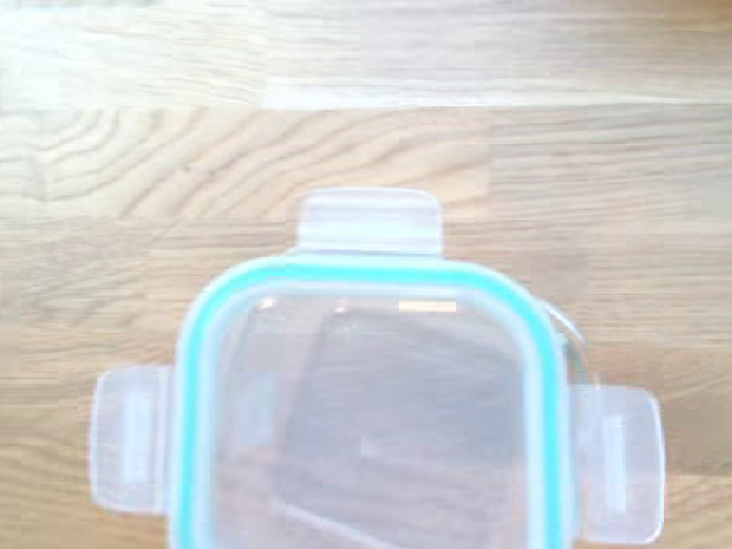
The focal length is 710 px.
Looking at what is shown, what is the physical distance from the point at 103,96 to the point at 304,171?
103 mm

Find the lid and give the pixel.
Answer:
[368, 406]

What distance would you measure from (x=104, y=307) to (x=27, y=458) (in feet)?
0.238

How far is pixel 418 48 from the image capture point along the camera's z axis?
0.314 meters

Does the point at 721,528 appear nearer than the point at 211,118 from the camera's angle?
Yes

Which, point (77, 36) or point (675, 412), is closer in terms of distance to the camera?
point (675, 412)

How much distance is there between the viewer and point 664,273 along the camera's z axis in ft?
0.944

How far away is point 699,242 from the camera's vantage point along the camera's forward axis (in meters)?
0.287

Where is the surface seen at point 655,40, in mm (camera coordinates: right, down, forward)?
(121, -98, 299)

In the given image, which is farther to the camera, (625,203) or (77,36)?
(77,36)

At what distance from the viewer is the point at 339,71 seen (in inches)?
12.50

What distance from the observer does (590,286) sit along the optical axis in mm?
291

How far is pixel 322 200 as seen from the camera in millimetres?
310

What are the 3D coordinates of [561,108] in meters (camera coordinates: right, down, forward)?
(0.083, -0.071, 0.301)

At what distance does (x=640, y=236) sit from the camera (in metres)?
0.291

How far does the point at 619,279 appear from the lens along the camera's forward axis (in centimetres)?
29.0

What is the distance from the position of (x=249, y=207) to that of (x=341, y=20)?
0.094 m

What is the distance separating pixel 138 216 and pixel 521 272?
0.171 meters
